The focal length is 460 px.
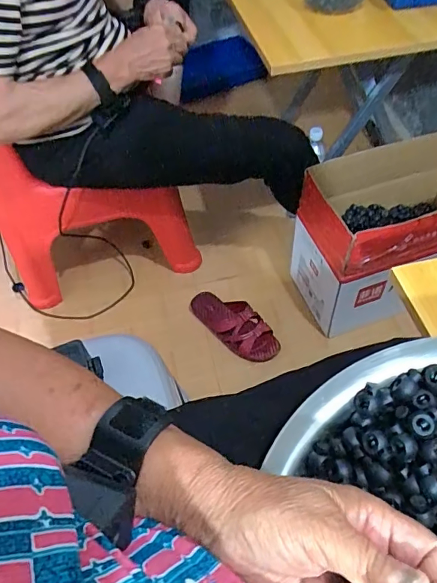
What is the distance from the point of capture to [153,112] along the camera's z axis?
0.830m

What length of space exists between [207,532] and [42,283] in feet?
3.066

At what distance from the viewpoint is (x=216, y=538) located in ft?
0.822

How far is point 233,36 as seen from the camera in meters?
1.830

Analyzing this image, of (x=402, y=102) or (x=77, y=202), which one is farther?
(x=402, y=102)

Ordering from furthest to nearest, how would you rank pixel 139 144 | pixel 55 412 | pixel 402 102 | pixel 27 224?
pixel 402 102, pixel 27 224, pixel 139 144, pixel 55 412

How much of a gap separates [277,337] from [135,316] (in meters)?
0.336

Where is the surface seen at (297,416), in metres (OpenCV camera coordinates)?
(0.060, 0.095, 0.336)

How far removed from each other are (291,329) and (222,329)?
0.166 m

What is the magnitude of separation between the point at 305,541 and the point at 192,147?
2.564 feet

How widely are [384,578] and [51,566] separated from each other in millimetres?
155

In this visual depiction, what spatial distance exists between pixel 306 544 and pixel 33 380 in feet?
0.601

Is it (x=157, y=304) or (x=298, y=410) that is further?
(x=157, y=304)

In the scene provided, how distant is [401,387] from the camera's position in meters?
0.311

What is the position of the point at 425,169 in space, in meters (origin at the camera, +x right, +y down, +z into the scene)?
(0.463, -0.269, 1.006)

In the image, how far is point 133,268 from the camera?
115.6 cm

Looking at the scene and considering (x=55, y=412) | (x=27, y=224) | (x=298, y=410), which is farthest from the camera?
(x=27, y=224)

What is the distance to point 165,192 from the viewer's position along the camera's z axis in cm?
94.8

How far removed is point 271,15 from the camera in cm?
123.7

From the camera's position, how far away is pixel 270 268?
1140 mm

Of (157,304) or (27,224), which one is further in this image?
(157,304)

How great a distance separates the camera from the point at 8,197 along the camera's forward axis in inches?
34.95

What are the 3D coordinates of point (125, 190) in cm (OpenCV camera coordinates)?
(-18.2, -19.8, 91.7)
